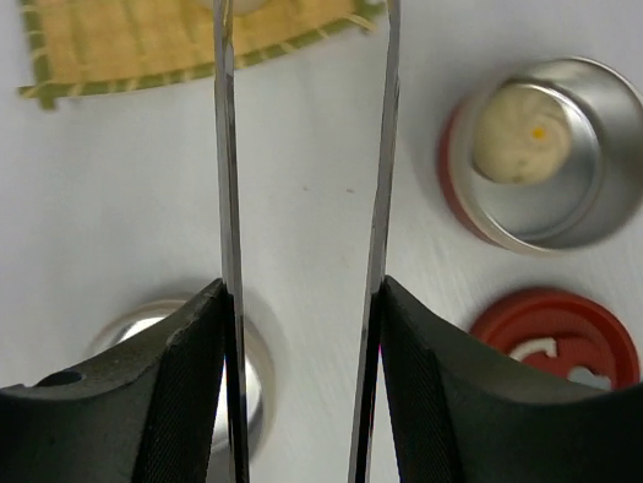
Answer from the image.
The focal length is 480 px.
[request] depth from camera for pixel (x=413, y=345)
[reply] around 9.9 cm
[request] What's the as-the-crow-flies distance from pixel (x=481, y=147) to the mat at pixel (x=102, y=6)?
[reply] around 24.9 cm
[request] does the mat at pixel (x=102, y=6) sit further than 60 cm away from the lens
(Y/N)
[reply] N
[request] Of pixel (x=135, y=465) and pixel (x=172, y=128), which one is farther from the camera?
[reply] pixel (x=172, y=128)
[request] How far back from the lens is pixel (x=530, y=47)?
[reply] around 31.8 cm
